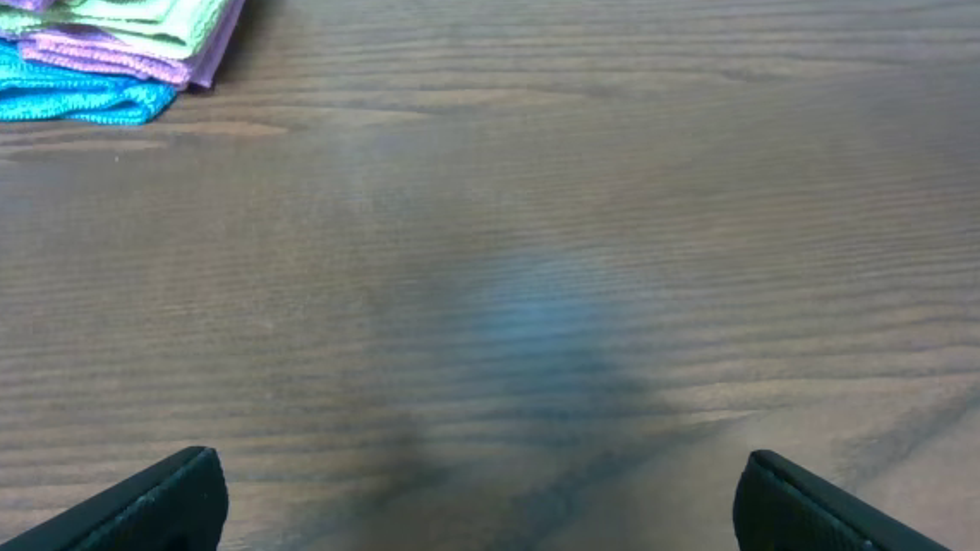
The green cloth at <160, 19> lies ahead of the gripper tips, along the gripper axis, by 21.2 centimeters.
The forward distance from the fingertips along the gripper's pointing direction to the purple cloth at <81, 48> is 20.7 centimeters.
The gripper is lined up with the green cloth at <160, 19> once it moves 14.6 centimeters left and 6.9 centimeters up.
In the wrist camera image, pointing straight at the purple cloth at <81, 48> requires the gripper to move up.
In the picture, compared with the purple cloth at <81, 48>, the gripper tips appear lower.
